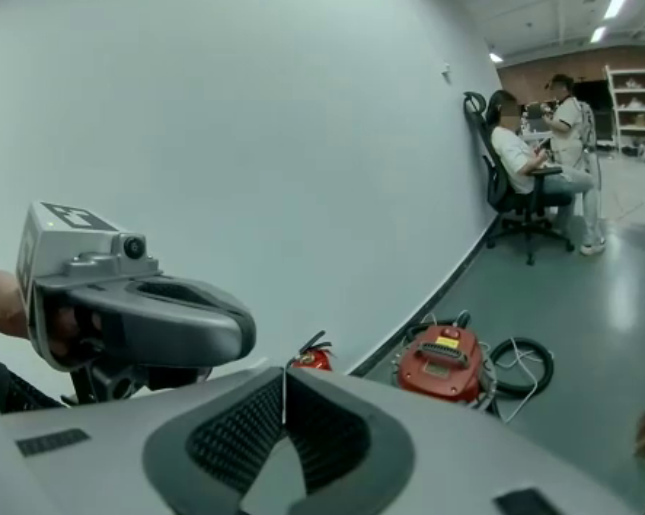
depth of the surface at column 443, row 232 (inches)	48.3
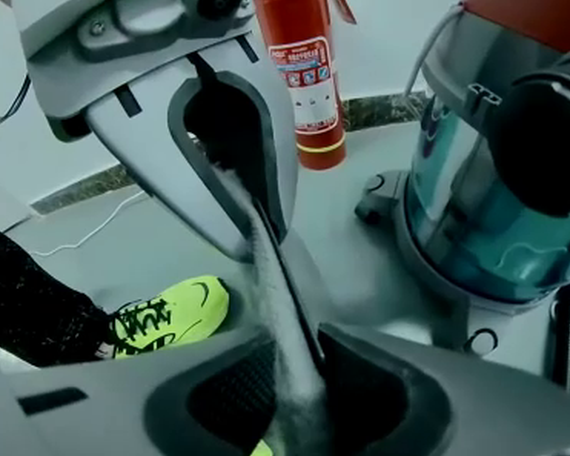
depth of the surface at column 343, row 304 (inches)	14.9
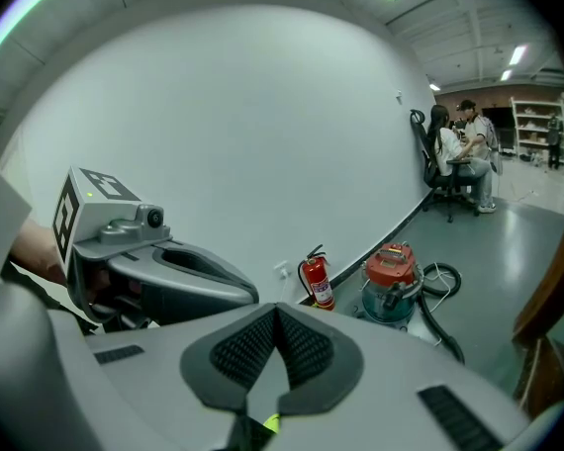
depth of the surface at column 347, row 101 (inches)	32.0
